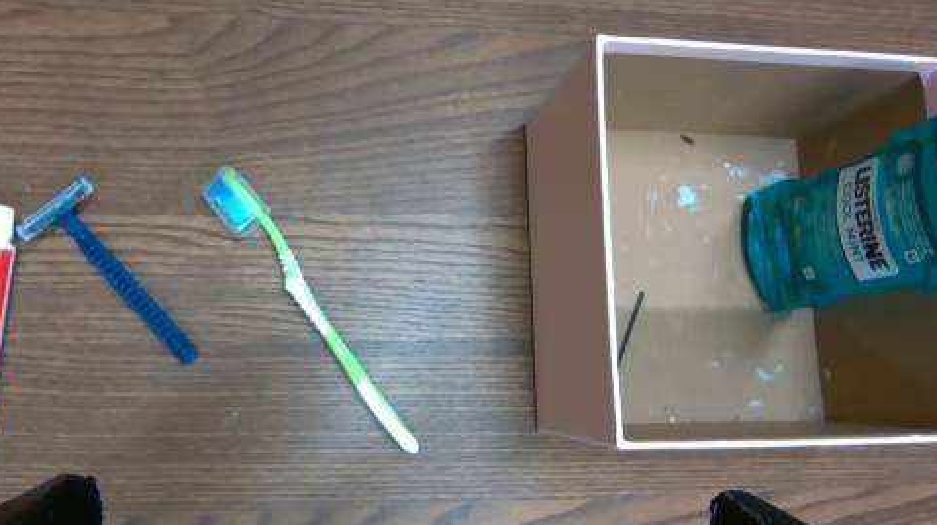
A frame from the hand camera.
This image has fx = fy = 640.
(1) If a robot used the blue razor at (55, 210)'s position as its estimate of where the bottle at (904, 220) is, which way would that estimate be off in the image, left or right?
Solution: Left.
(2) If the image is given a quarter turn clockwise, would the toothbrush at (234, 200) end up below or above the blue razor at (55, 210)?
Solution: Below.
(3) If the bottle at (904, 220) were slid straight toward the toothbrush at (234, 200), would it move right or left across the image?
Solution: Left.
